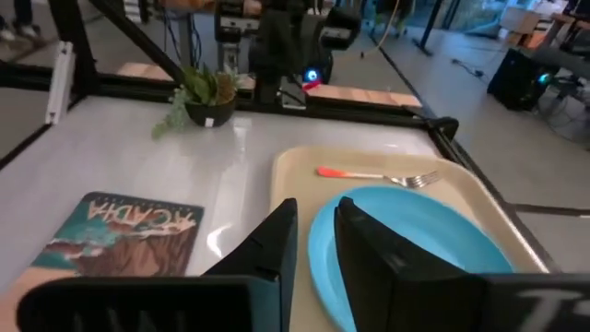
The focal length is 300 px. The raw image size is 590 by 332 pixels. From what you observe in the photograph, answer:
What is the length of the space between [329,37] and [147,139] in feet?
1.143

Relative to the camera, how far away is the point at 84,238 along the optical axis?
1.144 ft

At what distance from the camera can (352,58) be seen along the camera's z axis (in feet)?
11.679

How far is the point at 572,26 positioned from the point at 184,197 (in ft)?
13.171

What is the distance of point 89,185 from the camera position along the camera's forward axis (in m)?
0.423

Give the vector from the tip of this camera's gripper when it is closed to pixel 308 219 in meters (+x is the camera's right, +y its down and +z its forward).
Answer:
(0.010, 0.059, 0.314)

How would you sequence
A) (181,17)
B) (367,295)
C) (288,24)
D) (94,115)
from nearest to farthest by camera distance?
(367,295) → (288,24) → (94,115) → (181,17)

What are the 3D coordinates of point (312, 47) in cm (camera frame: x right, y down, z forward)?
(2.0, -12.6, 32.3)

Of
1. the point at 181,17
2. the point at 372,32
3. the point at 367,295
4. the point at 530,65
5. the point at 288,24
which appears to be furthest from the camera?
the point at 372,32

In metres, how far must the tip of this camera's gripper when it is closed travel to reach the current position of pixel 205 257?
0.287

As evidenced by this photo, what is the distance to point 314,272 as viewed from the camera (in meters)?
0.325

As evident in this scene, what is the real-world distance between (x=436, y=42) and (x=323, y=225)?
16.537ft

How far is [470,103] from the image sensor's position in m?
2.997

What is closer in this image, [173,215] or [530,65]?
[173,215]

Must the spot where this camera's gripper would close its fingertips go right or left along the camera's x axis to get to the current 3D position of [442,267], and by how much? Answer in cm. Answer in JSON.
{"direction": "right", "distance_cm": 2.0}

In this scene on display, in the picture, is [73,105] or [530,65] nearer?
[73,105]

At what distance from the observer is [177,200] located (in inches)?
16.57

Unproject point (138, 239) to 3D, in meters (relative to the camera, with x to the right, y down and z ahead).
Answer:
(-0.185, 0.089, 0.358)

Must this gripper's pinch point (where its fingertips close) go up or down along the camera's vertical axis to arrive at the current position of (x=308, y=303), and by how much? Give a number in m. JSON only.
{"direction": "down", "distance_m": 0.133}

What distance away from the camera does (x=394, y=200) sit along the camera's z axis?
0.439 metres

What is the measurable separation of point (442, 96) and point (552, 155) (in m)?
1.064

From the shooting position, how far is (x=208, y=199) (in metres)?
0.431

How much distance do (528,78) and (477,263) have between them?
338.4 cm

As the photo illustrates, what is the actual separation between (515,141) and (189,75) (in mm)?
2863

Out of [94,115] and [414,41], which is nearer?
[94,115]

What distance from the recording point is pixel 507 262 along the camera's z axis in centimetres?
36.3

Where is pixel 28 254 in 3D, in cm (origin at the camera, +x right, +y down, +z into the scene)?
(-29.6, 10.1, 33.2)
